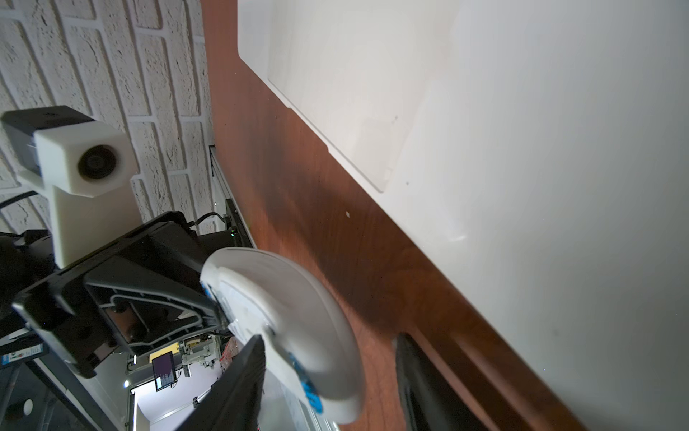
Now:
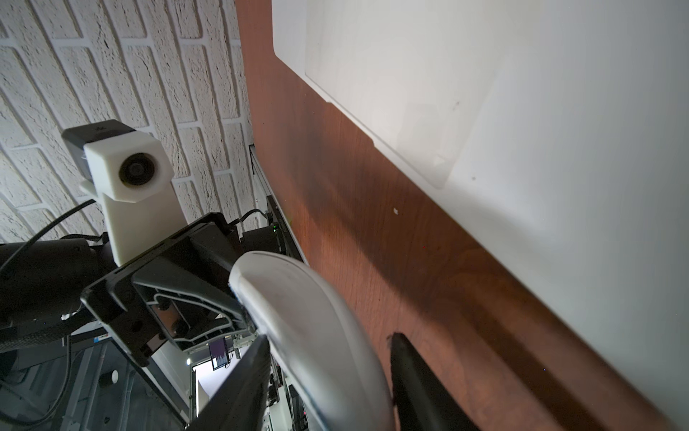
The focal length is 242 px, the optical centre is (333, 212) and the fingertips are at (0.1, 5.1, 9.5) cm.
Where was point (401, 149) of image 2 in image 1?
[351, 156]
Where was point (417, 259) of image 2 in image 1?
[365, 259]
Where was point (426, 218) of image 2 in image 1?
[373, 220]
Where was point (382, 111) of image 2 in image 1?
[336, 121]
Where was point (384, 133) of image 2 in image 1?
[338, 140]
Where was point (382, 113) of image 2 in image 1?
[336, 123]
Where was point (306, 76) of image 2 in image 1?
[269, 81]
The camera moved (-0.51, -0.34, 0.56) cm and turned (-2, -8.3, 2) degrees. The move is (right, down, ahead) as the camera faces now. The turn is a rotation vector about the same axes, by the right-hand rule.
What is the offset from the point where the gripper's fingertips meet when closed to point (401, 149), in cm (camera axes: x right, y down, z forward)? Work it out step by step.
In image 1: (351, 156)
Lens distortion: small
Without the rotation = (351, 156) rotated by (2, 8.3, -2) degrees = (385, 144)
Shift in x = 385 - 401 = -16 px
Pixels from centre = 385 - 333 = 52 px
Depth = (focal length · move right - pixels from centre · move ahead) / shift = (242 · (-0.51) - 52 · 0.56) / (-16) = (-123.42 - 29.12) / (-16) = -152.54 / (-16) = 9.5 cm
Right of the camera ≈ 2.7 cm
Down from the camera ≈ -2.3 cm
Offset = (right, down, depth) - fingertips = (2.7, -2.3, 9.5) - (0.1, 5.1, 9.5) = (2.6, -7.4, 0.0) cm
Between the fingers? no
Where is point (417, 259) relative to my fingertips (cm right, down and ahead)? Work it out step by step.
In image 1: (365, 259)
Lens distortion: small
Without the rotation = (365, 259) rotated by (2, 8.3, -2) degrees = (403, 250)
Shift in x = 403 - 417 = -14 px
Pixels from centre = 403 - 333 = 70 px
Depth = (focal length · move right - pixels from centre · move ahead) / shift = (242 · (-0.51) - 70 · 0.56) / (-14) = (-123.42 - 39.2) / (-14) = -162.62 / (-14) = 11.6 cm
Right of the camera ≈ 4.0 cm
Down from the camera ≈ 2.1 cm
Offset = (right, down, depth) - fingertips = (4.0, 2.1, 11.6) - (0.1, 5.1, 9.5) = (3.9, -3.0, 2.1) cm
Between the fingers? no
